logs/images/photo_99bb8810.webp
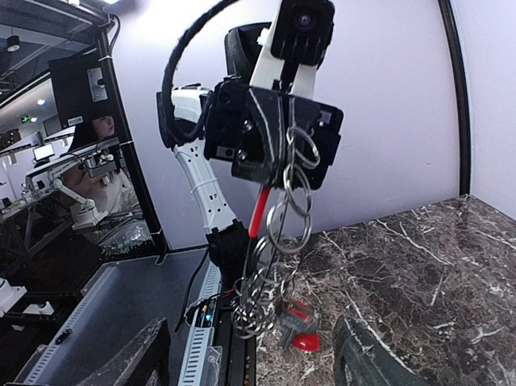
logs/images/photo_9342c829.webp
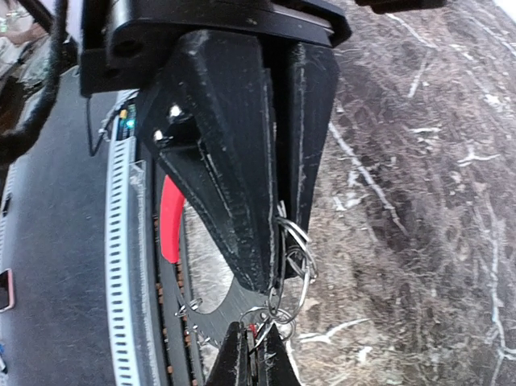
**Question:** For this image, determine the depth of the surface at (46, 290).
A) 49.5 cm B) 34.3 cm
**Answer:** B)

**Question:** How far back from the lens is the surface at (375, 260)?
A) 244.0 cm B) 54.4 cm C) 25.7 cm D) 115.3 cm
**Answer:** C)

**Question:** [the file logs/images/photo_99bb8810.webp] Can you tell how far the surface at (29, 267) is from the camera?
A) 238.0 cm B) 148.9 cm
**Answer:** A)

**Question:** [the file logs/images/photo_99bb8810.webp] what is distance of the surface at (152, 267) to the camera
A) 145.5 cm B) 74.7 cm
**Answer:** B)

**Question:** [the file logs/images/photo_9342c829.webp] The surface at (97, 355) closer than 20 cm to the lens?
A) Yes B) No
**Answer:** B)

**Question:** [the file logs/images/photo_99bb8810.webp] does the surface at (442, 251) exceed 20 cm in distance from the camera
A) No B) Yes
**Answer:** B)

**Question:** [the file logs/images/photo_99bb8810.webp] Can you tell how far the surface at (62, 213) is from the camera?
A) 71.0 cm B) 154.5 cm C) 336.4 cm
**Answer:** C)

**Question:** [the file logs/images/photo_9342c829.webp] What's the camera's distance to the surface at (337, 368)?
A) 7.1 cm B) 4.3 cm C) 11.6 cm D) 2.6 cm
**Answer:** A)

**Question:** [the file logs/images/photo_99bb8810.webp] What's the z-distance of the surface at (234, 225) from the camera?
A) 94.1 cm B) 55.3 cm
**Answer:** B)

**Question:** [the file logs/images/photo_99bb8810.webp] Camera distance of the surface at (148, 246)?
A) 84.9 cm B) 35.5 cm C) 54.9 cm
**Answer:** A)

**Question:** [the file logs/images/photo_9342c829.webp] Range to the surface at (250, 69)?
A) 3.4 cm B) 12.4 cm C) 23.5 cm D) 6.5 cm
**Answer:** D)

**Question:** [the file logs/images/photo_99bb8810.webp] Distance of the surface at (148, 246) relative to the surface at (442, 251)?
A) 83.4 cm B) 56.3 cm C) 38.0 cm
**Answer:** A)

